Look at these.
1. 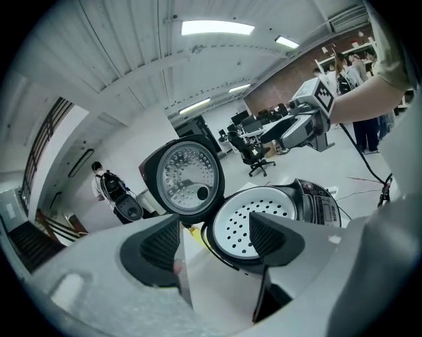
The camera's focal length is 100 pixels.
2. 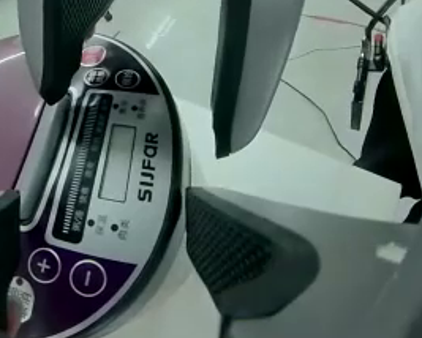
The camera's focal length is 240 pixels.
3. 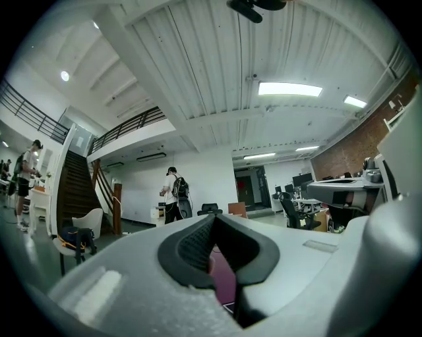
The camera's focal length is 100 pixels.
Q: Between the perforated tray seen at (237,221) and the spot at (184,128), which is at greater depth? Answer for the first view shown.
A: the spot at (184,128)
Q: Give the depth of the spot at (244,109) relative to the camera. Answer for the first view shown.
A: 17.8 feet
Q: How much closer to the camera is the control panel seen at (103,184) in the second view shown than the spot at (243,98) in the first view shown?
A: 17.3 feet
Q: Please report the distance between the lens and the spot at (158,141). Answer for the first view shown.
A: 7.8 feet
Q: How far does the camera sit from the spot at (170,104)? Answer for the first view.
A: 9.2 feet
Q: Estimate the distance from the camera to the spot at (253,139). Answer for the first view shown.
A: 10.8 feet
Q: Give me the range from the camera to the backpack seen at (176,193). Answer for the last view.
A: 6.1 feet
